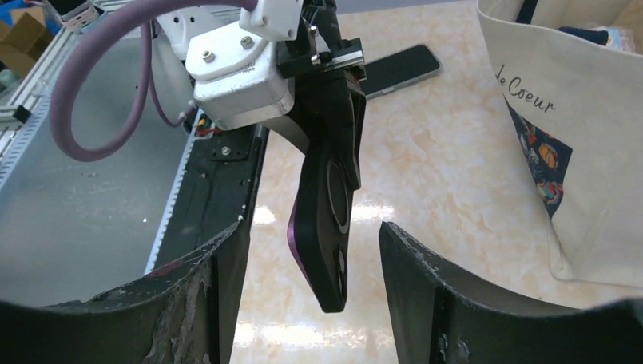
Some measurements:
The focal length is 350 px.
The picture puts the point at column 312, row 282 at a depth of 0.188 m.
The 3D distance between the point at column 240, row 215 and the point at column 217, row 61 comes to 0.363 m.
The depth of the point at column 217, row 61 is 0.153 m.
